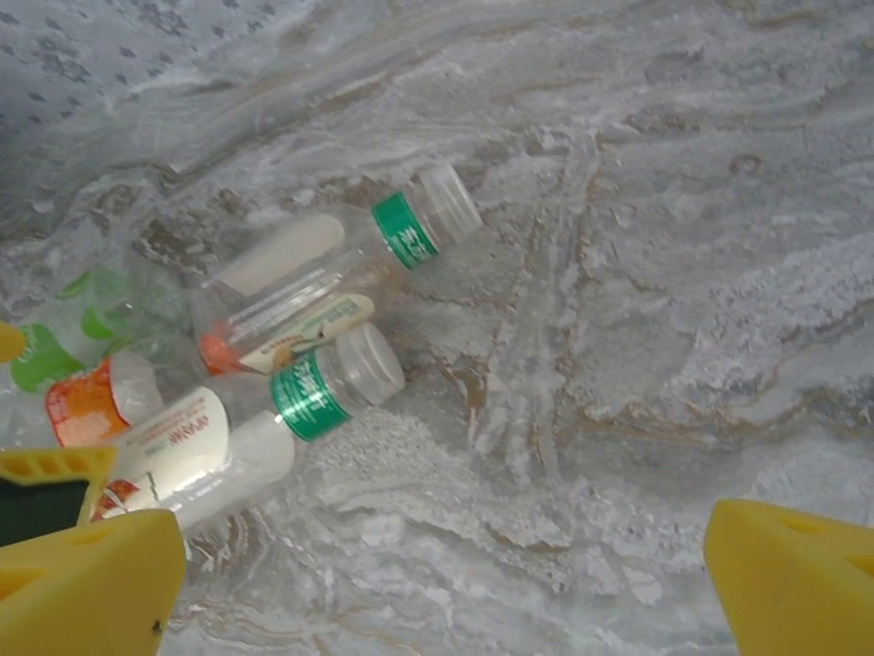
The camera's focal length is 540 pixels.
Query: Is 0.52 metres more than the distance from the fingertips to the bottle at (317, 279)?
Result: Yep
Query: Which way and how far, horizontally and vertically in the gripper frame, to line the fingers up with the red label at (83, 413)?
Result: Left by 0.202 metres / down by 0.099 metres
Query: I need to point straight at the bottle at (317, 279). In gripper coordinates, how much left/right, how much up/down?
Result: Left by 0.068 metres / down by 0.030 metres
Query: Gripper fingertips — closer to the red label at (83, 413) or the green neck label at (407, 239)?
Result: The green neck label
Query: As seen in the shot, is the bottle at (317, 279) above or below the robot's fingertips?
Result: Above
